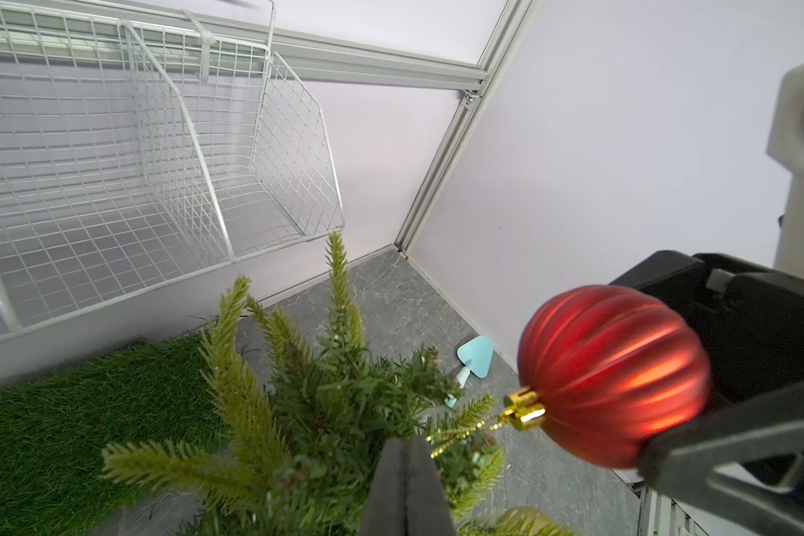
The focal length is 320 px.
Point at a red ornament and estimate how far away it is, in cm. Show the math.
Location: (611, 353)
Edges: (542, 424), (676, 313)
Span in the image = √((676 - 542)² + (424 - 313)²) = 174 px
True span ≈ 5.0 cm
Distance from the camera = focal length · true span / span in the image = 320 · 5.0 / 174 = 9.2 cm
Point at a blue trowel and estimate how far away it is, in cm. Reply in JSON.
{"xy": [475, 353], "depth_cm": 66.9}
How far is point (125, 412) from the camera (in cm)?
36.9
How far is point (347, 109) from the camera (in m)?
0.447
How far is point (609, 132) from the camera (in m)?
0.518
